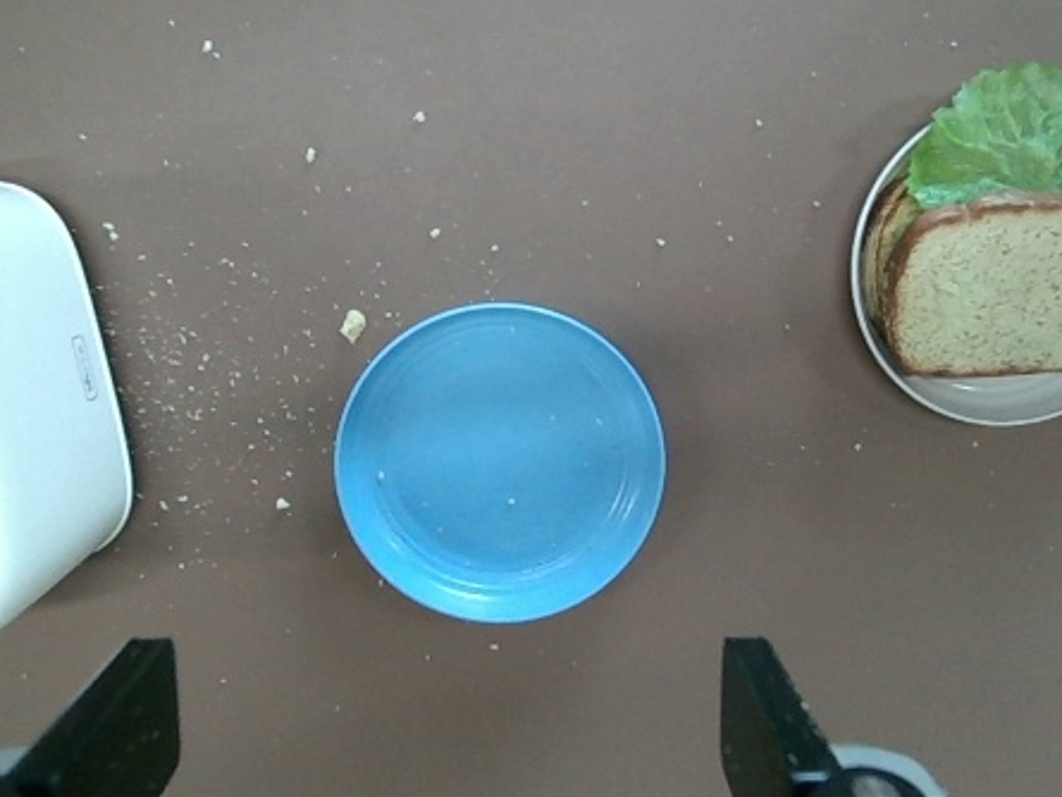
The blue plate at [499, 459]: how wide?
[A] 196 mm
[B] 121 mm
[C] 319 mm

[A] 196 mm

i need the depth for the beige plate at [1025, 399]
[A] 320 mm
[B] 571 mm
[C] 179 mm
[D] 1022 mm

[B] 571 mm

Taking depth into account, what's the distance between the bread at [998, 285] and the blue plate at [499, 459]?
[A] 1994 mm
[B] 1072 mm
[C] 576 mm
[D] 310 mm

[D] 310 mm

